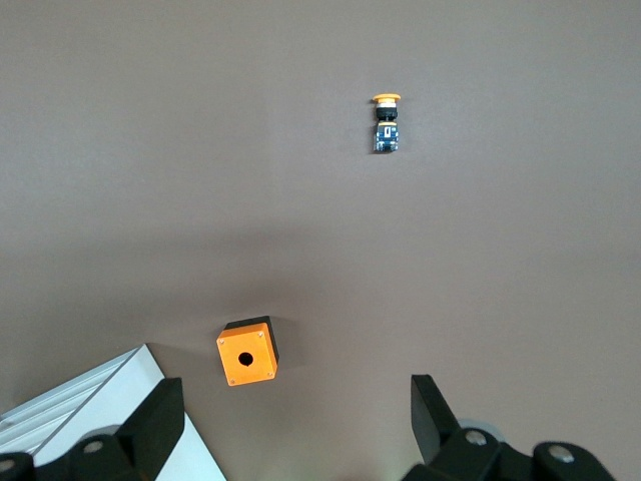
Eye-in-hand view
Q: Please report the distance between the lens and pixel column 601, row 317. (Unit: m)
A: roughly 0.617 m
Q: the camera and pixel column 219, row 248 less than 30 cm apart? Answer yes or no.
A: no
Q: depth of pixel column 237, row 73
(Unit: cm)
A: roughly 55.7 cm
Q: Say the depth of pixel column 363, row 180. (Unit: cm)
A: roughly 58.3 cm
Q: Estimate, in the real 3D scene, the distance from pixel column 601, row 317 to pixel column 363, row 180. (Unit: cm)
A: roughly 44.3 cm
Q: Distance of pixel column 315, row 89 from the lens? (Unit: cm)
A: roughly 56.0 cm
